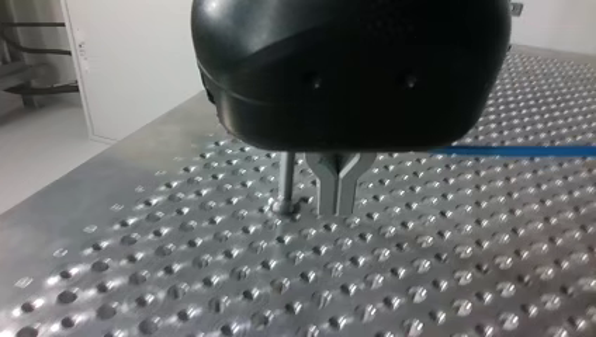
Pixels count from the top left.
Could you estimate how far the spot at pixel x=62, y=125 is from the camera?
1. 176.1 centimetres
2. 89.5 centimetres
1
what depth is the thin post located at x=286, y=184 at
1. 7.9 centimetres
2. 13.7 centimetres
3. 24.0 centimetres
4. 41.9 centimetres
3
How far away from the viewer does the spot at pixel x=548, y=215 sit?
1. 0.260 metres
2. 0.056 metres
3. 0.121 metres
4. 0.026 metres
1
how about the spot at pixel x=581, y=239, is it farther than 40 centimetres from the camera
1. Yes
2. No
2
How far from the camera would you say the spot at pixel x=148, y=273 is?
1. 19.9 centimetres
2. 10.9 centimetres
1
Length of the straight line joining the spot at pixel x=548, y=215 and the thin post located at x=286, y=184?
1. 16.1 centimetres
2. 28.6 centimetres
1
